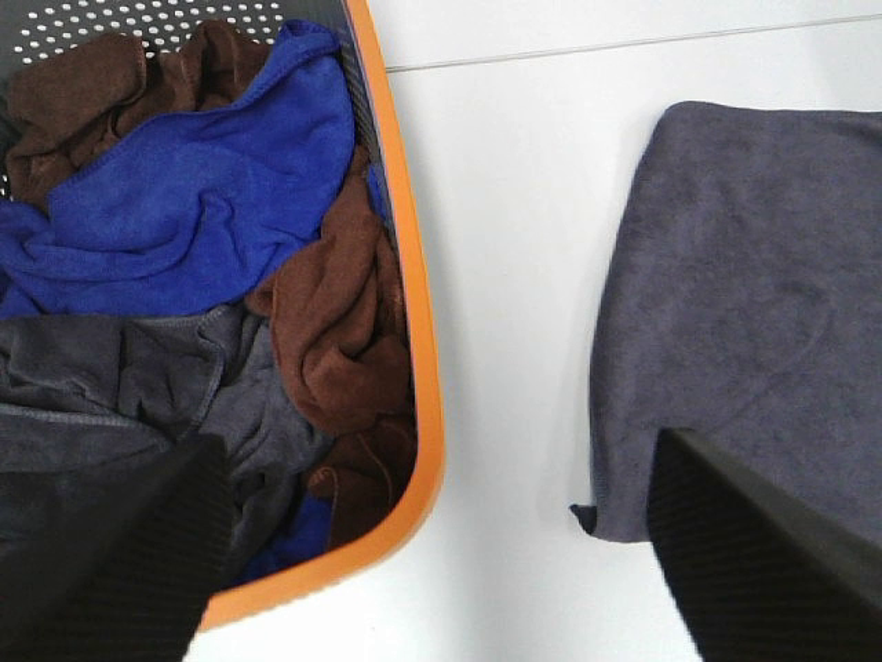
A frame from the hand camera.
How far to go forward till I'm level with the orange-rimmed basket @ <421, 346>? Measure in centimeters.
Approx. 14.3 centimeters
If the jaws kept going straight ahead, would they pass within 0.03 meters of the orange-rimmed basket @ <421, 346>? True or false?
False
